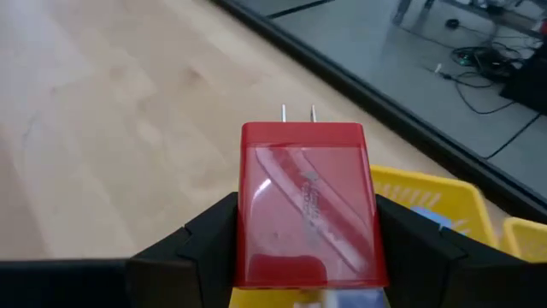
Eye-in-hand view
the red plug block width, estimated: 1.6 inches
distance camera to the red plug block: 3.1 inches
